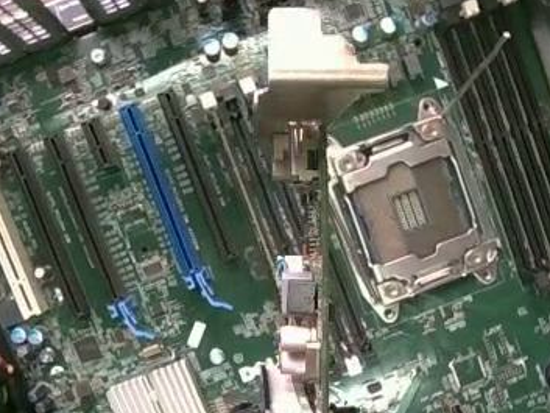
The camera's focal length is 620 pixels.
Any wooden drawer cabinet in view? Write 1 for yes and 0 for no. 0
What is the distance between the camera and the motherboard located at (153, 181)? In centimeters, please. 30.1
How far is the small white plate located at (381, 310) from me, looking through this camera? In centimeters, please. not in frame
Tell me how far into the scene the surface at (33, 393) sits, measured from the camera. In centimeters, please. 29.6
